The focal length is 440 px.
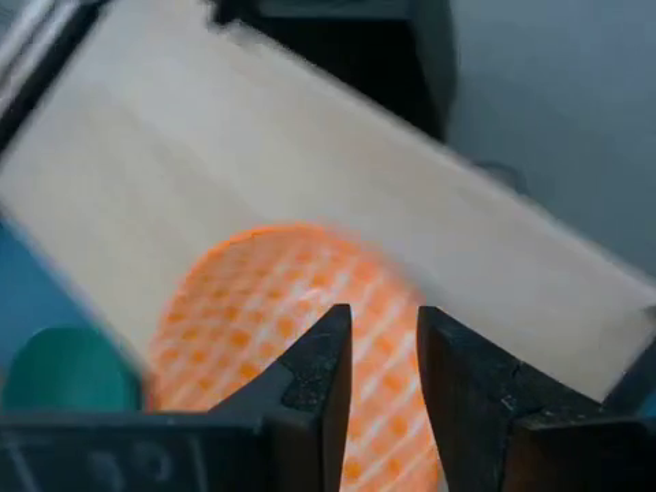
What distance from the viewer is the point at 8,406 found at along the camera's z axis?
1.372ft

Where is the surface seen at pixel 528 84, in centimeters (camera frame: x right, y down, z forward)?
(54.6, -44.1, 118.3)

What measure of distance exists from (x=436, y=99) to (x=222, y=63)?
2.704 feet

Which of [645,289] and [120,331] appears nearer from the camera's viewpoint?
[645,289]

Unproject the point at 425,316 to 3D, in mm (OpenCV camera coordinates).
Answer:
(22, 15, 97)

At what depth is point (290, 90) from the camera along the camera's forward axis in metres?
0.270

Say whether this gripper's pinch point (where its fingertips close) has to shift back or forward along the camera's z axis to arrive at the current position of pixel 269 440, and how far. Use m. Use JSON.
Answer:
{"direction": "back", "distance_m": 0.070}

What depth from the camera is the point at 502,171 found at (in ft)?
3.825

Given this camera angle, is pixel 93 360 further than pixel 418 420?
Yes

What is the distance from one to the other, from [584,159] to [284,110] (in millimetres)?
1088

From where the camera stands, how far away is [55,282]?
0.514 m

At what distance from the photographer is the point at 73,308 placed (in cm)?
50.1

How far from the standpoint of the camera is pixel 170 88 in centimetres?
30.2

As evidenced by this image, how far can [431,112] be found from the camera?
102.4 centimetres

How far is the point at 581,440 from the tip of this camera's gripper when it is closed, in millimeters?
68

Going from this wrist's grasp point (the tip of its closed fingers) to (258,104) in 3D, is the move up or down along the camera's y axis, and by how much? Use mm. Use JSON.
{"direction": "up", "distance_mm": 106}

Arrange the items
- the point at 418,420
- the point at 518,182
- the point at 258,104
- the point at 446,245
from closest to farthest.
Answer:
the point at 418,420
the point at 446,245
the point at 258,104
the point at 518,182

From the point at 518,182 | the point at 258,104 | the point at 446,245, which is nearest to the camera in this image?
the point at 446,245

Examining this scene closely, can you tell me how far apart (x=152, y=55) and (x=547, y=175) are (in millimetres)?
1071

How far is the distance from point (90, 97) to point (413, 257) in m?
0.262

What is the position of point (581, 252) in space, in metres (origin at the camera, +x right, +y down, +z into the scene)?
(0.119, 0.003, 0.202)

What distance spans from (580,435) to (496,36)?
141.6 cm

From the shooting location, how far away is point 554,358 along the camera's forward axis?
196 millimetres

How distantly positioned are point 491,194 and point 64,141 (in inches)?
11.85

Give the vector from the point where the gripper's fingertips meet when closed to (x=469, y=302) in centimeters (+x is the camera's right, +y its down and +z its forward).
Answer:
(5.4, 0.8, 10.5)

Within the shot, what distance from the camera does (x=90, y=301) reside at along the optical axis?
314mm
